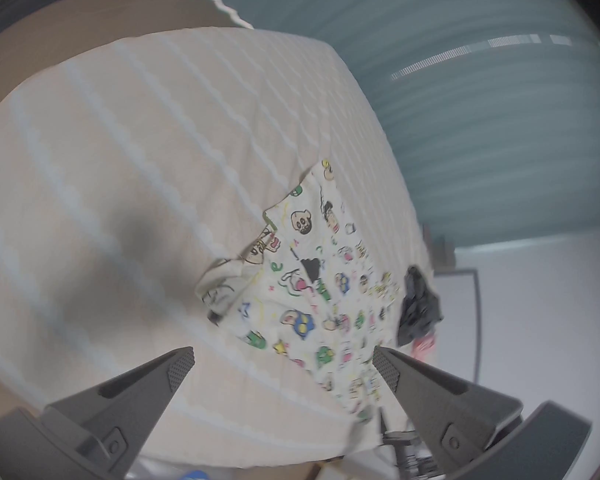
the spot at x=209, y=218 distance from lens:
0.19 metres
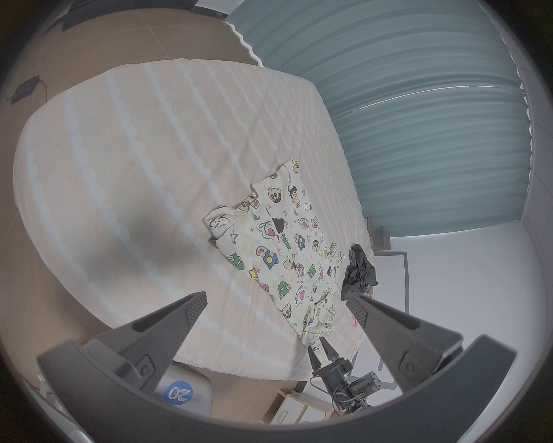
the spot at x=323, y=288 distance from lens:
0.52 metres
